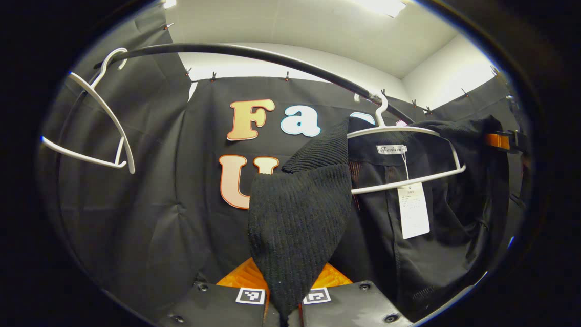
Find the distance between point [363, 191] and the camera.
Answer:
Around 19.9 centimetres.
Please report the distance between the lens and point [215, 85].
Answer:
That's 105.8 centimetres.
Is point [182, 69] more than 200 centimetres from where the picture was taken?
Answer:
No.
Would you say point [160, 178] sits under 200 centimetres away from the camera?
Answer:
Yes.
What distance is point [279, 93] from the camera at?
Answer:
That's 107.2 centimetres.
